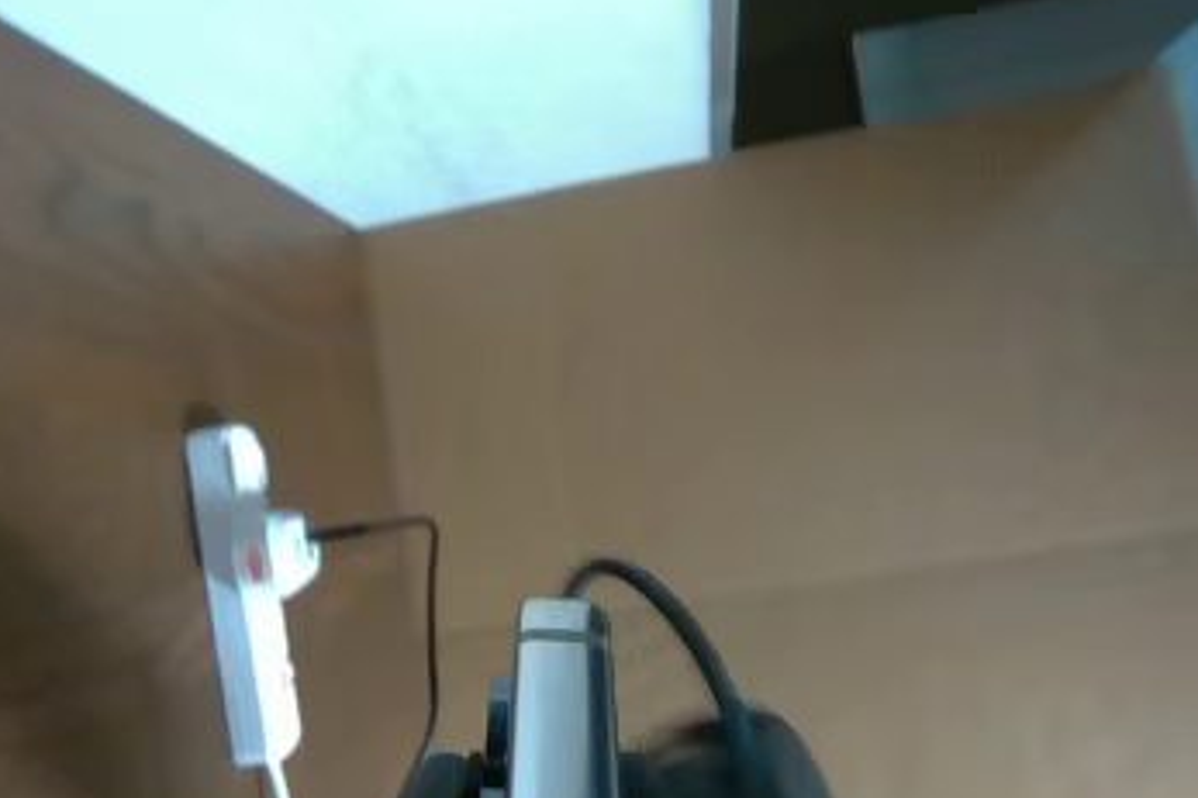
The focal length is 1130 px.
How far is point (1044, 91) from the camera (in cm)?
99.0
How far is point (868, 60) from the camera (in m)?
1.016
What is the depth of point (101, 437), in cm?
58.8
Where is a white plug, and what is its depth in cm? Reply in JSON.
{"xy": [253, 540], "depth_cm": 65.6}
